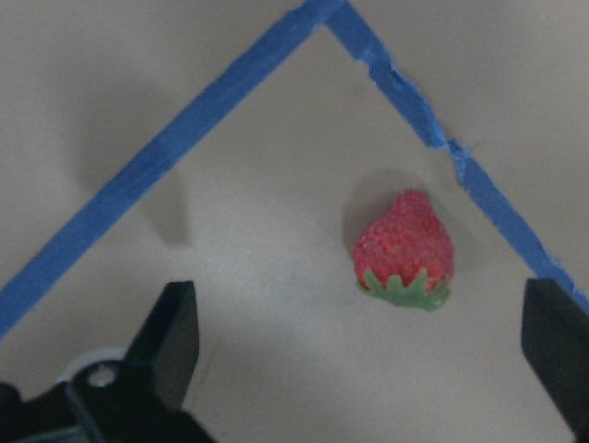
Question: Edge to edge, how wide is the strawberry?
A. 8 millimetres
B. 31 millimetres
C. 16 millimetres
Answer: B

